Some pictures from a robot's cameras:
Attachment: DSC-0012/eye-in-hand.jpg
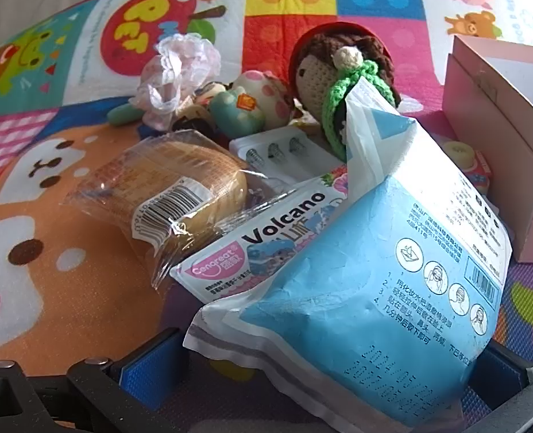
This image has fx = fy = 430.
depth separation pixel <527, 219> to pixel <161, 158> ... 4 centimetres
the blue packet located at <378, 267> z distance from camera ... 11 centimetres
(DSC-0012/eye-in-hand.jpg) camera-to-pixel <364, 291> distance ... 11 centimetres
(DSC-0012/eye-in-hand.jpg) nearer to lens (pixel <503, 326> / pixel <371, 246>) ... Pixel <371, 246>
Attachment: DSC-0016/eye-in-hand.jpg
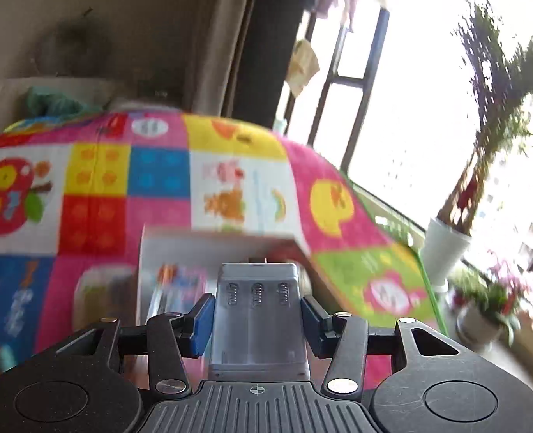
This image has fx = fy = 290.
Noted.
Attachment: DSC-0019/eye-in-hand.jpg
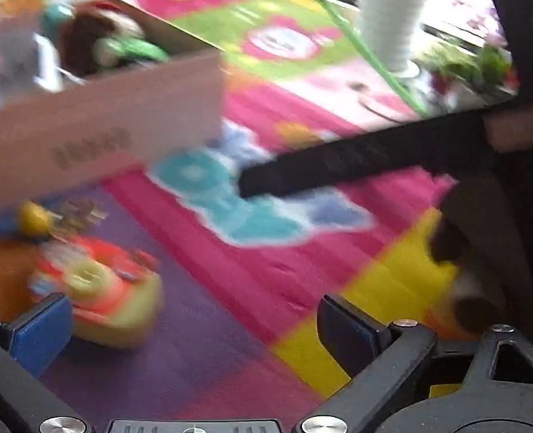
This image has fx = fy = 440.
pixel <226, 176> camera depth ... 28 centimetres
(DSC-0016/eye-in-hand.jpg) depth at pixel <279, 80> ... 105 centimetres
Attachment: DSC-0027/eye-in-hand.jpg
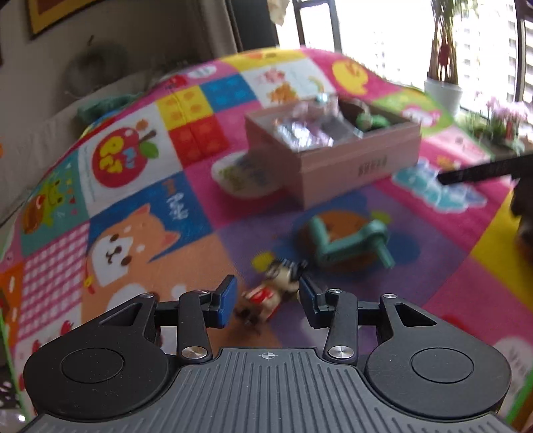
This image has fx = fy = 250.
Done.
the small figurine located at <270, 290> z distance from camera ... 18 centimetres
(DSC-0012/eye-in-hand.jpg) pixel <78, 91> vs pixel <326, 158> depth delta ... 18 centimetres
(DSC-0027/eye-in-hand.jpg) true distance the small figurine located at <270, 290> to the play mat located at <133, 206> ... 29 centimetres
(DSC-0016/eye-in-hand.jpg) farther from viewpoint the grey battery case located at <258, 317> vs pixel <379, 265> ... Pixel <379, 265>
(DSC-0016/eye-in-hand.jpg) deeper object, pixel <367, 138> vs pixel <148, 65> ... Pixel <367, 138>
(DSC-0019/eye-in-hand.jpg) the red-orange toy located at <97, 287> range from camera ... 17 centimetres
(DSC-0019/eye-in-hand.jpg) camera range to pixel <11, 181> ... 22 centimetres
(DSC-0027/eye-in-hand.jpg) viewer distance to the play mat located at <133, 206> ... 36 centimetres
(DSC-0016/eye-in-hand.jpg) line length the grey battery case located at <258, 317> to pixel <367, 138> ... 278 centimetres
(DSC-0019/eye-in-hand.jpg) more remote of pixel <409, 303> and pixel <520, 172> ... Pixel <409, 303>
